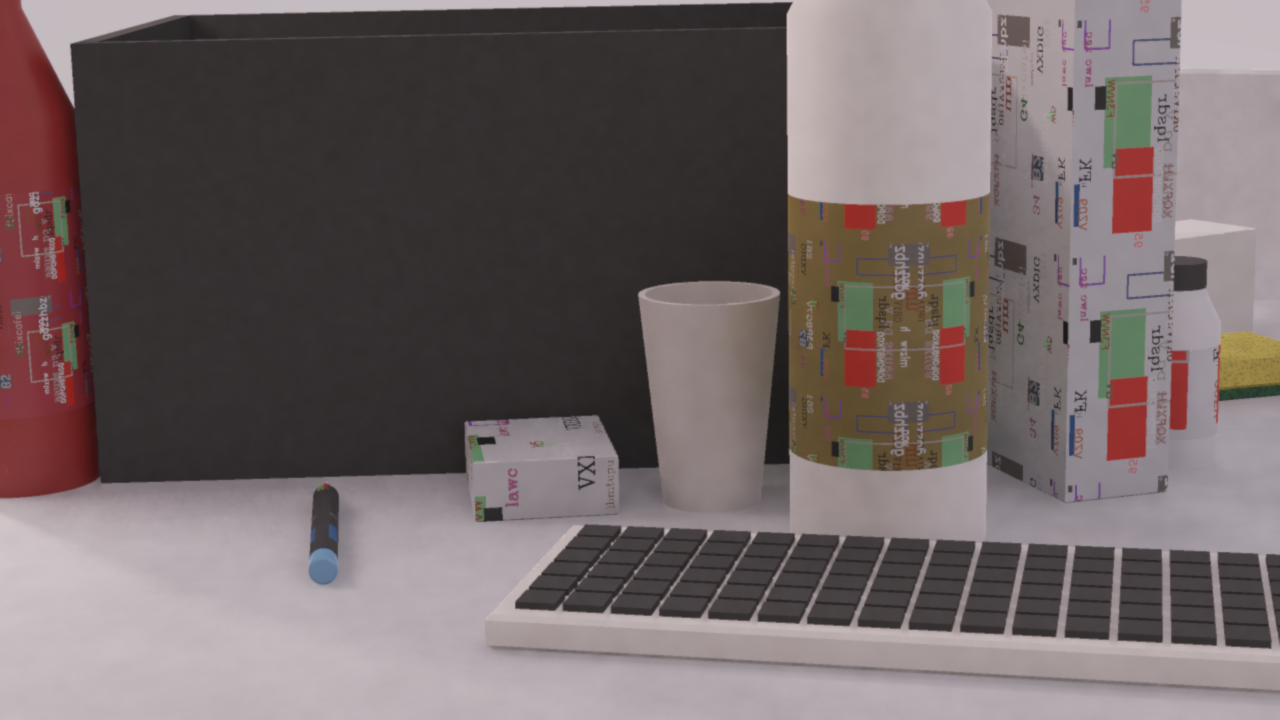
Tell me how far into the scene the cup at (x=710, y=389) sits, measured from the camera. A rough figure will do. Write numbers in words. one thousand twenty-one millimetres
Tell me how far into the scene the marker at (x=324, y=535) sits, measured from the camera. A rough figure will do. Write numbers in words. nine hundred seventy millimetres
Tell me how far into the scene the box at (x=541, y=468) sits, measured from the camera. A rough figure will do. Write numbers in words. one thousand twenty-nine millimetres
Tell me how far into the scene the point at (x=521, y=275) sits, measured from the camera. A rough figure will do. Write numbers in words. one thousand one hundred three millimetres
Tell me how far into the scene the point at (x=1104, y=246) sits, measured from the camera. A rough figure will do. Write numbers in words. one thousand twenty-four millimetres
Tell me how far into the scene the point at (x=1087, y=363) sits, measured from the camera. A rough figure will do. Write numbers in words. one thousand thirty-two millimetres
What's the distance to the point at (x=428, y=385) from the camera position? A rough figure will do. Write numbers in words. one thousand one hundred twelve millimetres
